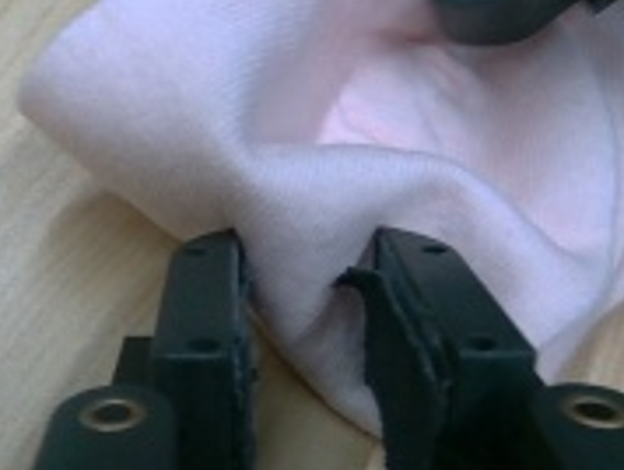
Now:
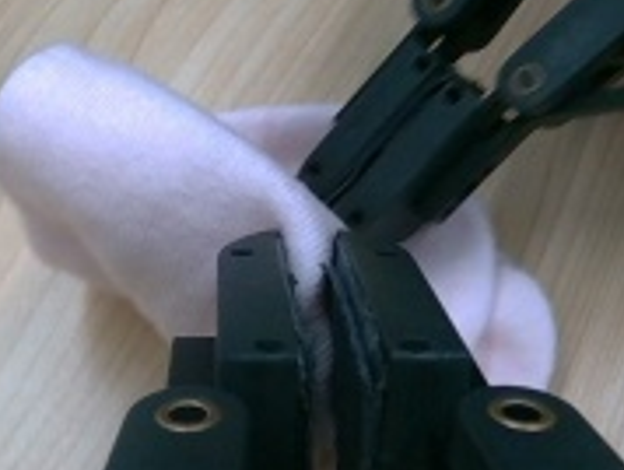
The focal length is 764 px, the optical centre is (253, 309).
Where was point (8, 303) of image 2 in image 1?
out of view
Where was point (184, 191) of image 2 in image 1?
moved
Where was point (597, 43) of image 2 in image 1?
moved
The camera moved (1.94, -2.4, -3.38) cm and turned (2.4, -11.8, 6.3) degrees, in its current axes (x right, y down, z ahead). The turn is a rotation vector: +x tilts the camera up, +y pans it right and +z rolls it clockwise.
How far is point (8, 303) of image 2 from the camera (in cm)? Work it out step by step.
Match in image 1: out of view, so can't triangulate
Depth by eye: about 16.6 cm
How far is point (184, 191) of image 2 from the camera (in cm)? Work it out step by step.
Match in image 1: it moved, so can't triangulate
Depth by eye: about 9.5 cm
